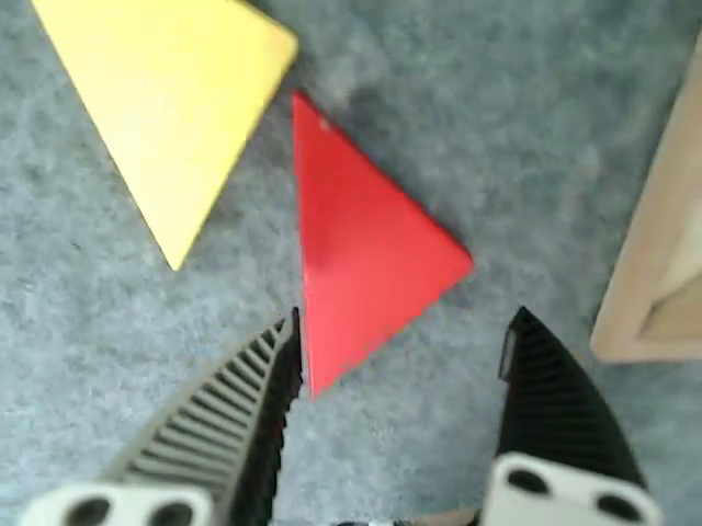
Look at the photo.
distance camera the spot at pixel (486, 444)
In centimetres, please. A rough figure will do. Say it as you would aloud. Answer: nineteen centimetres
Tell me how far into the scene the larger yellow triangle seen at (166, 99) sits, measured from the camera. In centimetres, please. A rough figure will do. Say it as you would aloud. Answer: eleven centimetres
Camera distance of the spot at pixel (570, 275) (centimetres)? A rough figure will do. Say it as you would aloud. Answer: fifteen centimetres
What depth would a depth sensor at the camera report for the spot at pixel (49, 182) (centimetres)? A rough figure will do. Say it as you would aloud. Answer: thirteen centimetres
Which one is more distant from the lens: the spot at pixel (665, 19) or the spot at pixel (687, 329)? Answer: the spot at pixel (687, 329)
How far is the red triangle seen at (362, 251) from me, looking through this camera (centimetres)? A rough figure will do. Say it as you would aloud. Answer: fourteen centimetres
